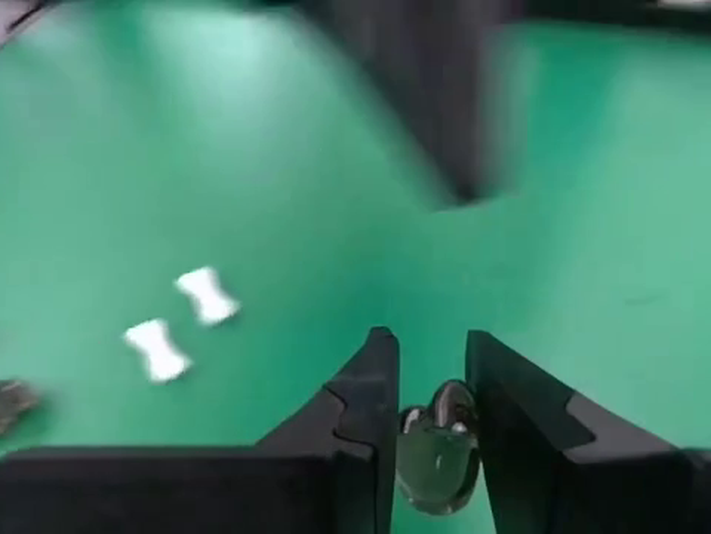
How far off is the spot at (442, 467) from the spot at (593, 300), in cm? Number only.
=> 12.2
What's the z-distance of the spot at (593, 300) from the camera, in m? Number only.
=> 0.181
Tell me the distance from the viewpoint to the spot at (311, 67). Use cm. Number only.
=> 28.1
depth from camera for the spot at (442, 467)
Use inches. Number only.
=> 3.5
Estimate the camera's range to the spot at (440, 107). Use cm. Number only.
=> 11.3
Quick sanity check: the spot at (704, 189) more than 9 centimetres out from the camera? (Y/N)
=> Y
